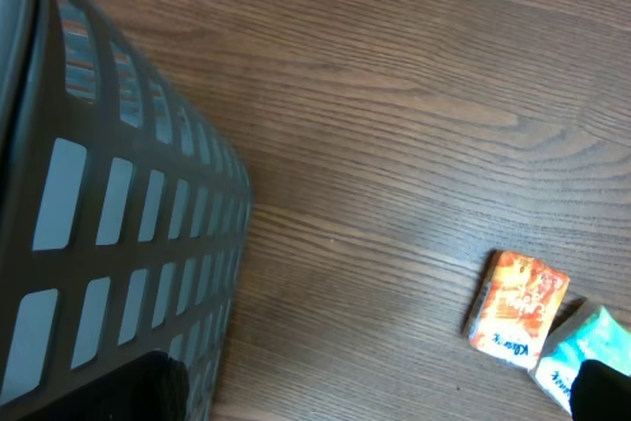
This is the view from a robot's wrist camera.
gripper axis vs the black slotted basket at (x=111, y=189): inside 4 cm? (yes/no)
no
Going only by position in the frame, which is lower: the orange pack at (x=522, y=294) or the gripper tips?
The gripper tips are lower in the frame.
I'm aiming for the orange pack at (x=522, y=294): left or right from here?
For the orange pack at (x=522, y=294), it's right.
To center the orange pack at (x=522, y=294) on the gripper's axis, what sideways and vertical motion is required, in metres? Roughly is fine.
The gripper should go 0.11 m right and 0.10 m down.
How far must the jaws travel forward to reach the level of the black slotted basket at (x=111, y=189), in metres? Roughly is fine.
Roughly 0.04 m ahead of the tips.
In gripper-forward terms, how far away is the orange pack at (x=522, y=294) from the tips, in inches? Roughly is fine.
Close to 7 in.
